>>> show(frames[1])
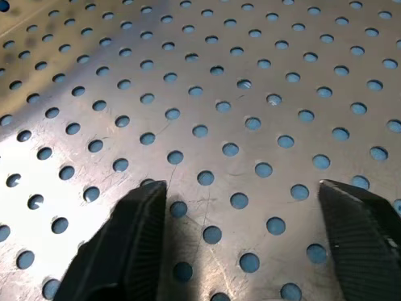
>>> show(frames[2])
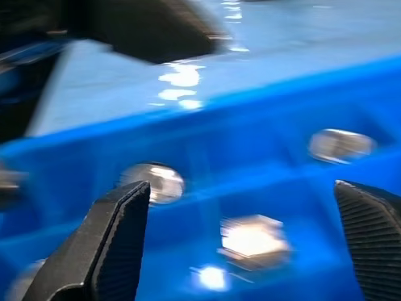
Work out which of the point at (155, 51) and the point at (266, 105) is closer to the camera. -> The point at (155, 51)
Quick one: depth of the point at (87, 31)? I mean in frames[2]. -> Around 116 mm
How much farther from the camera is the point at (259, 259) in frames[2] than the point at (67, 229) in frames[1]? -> 26 mm
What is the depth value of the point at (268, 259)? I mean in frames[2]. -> Around 133 mm
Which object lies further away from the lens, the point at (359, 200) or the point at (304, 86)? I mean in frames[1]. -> The point at (304, 86)
